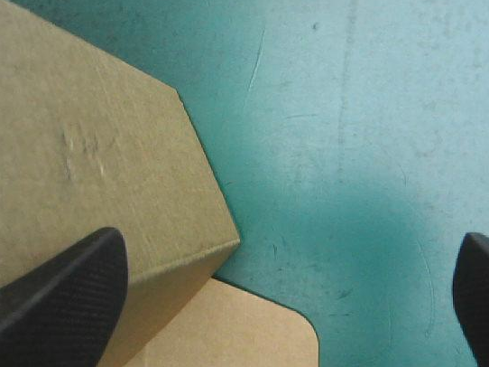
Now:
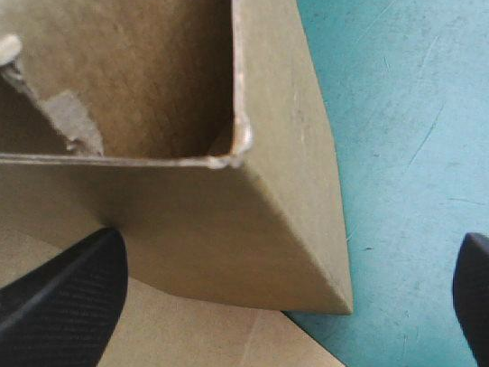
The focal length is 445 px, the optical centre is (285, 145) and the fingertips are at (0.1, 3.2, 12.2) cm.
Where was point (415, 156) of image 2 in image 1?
[250, 85]
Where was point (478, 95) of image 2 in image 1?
[294, 7]
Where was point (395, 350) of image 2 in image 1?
[269, 259]
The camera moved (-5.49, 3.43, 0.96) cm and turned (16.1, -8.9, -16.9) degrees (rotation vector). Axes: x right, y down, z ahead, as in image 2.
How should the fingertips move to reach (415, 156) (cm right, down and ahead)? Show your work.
Same point in image 1: (250, 85)
Lens distortion: small
Corrected for the turn = (250, 85) rotated by (-16.1, 8.9, 16.9) degrees = (319, 212)
Parallax in x = 319 - 415 = -96 px
Pixels from centre = 319 - 285 = 34 px
Depth = (focal length * move right - pixels from centre * move ahead) / parallax = (445 * (-5.49) - 34 * 0.96) / (-96) = (-2443.05 - 32.64) / (-96) = -2475.69 / (-96) = 25.8 cm
Right of the camera = (x - centre x) * depth / focal length = (415 - 285) * 25.8 / 445 = 7.5 cm
Down from the camera = (y - centre y) * depth / focal length = (156 - 145) * 25.8 / 445 = 0.6 cm
From the fingertips = (right, down, depth) - fingertips = (7.5, 0.6, 25.8) - (0.1, 3.2, 12.2) = (7.4, -2.6, 13.6) cm
Would closing now pinch that exact spot? no
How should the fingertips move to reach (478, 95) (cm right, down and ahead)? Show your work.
Same point in image 1: (294, 7)
Lens distortion: small
Corrected for the turn = (294, 7) rotated by (-16.1, 8.9, 16.9) degrees = (382, 152)
Parallax in x = 382 - 478 = -96 px
Pixels from centre = 382 - 285 = 97 px
Depth = (focal length * move right - pixels from centre * move ahead) / parallax = (445 * (-5.49) - 97 * 0.96) / (-96) = (-2443.05 - 93.12) / (-96) = -2536.17 / (-96) = 26.4 cm
Right of the camera = (x - centre x) * depth / focal length = (478 - 285) * 26.4 / 445 = 11.4 cm
Down from the camera = (y - centre y) * depth / focal length = (95 - 145) * 26.4 / 445 = -3.0 cm
From the fingertips = (right, down, depth) - fingertips = (11.4, -3.0, 26.4) - (0.1, 3.2, 12.2) = (11.3, -6.2, 14.2) cm
Would closing now pinch that exact spot? no
